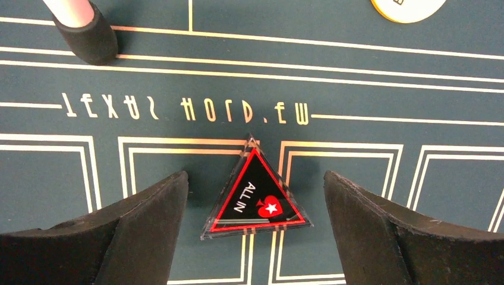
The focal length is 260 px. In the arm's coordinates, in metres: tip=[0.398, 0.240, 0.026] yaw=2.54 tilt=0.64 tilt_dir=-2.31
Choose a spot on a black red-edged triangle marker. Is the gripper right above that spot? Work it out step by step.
Black red-edged triangle marker: pixel (256, 208)
Going straight down, the gripper lands at: (253, 190)
Gap right in the image ≈ 0.002 m
Gap up in the image ≈ -0.012 m
Image right, in the arm's axes = (cos(yaw), sin(yaw)) = (cos(2.54), sin(2.54)) = (-0.824, 0.566)
Image up, in the arm's axes = (-sin(yaw), cos(yaw)) = (-0.566, -0.824)
Move = gap right · image right + gap up · image up = 0.002 · (-0.824, 0.566) + (-0.012) · (-0.566, -0.824) = (0.005, 0.011) m
Goal = tip + move = (0.398, 0.240) + (0.005, 0.011) = (0.403, 0.251) m
Length of the move = √(0.005² + 0.011²) = 0.012 m
Lined up (within 0.02 m)? 0.012 < 0.02, so yes
